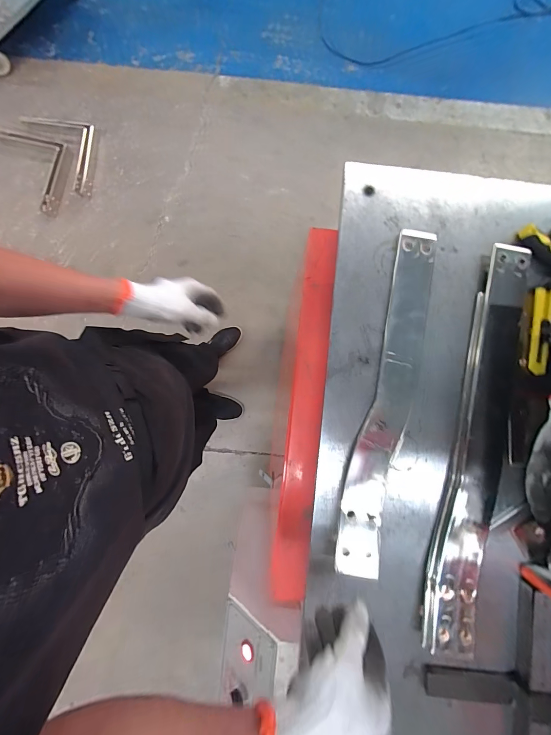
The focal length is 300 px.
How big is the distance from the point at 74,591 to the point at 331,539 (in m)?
0.335

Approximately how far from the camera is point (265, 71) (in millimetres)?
1329

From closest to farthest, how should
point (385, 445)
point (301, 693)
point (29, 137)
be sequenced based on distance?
point (301, 693) < point (385, 445) < point (29, 137)

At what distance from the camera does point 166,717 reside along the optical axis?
0.958 feet

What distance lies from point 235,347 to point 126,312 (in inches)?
35.28

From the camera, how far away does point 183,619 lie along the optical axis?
51.76 inches

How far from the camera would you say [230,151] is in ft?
4.337

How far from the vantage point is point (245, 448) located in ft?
4.407

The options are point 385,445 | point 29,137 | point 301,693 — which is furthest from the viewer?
point 29,137

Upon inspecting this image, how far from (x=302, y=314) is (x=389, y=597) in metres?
0.455

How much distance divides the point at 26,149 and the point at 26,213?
0.281m

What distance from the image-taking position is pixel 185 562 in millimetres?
1448

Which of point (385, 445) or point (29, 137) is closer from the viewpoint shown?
point (385, 445)

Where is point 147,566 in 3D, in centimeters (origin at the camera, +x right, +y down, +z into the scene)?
(-57.1, 86.8, 141.2)

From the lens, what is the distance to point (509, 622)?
0.463 metres

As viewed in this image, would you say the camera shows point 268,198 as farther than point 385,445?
Yes

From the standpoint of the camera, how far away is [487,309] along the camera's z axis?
1.506 feet

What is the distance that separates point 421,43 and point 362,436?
86.01 inches

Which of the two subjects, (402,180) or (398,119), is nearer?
(402,180)

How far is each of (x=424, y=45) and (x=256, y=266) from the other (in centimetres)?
154.5

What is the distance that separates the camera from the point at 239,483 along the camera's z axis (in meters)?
1.337

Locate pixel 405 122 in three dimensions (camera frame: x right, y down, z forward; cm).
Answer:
(63.8, -121.8, 138.0)

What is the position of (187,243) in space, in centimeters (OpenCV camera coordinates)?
(-39.5, -57.5, 130.8)
